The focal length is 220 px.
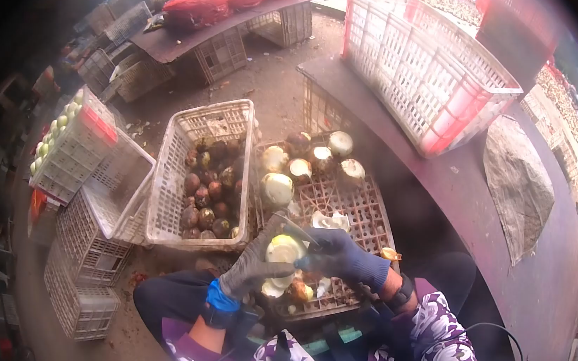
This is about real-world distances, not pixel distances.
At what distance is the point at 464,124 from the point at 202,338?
628 millimetres

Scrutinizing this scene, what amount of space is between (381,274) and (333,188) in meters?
0.28

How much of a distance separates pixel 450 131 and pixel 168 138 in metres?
0.80

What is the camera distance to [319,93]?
62.6 cm

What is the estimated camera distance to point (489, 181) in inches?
15.03

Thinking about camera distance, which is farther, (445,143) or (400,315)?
(445,143)

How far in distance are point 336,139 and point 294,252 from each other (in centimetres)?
33.4

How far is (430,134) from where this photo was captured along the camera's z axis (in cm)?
40.8

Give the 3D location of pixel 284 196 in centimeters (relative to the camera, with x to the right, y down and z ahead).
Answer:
(-1.0, 3.5, 47.9)

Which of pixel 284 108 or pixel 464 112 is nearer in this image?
pixel 464 112

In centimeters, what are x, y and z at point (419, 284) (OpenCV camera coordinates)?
(20.4, 15.3, 26.2)

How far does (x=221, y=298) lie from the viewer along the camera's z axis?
0.869 feet

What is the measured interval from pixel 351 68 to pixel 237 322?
2.284 feet

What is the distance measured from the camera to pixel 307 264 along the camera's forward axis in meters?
0.29

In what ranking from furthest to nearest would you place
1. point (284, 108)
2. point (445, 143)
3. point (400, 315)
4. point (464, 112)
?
point (284, 108)
point (445, 143)
point (464, 112)
point (400, 315)

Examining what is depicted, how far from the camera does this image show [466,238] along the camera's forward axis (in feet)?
1.18

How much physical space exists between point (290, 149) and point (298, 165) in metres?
0.05

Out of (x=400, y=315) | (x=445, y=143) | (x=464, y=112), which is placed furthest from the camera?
(x=445, y=143)

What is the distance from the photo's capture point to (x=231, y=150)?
735mm

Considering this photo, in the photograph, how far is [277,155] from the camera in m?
0.52

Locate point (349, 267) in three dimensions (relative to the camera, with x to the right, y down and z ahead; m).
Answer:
(0.087, 0.121, 0.282)

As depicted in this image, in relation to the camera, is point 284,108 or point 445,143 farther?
point 284,108

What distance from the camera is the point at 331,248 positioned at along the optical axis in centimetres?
29.3
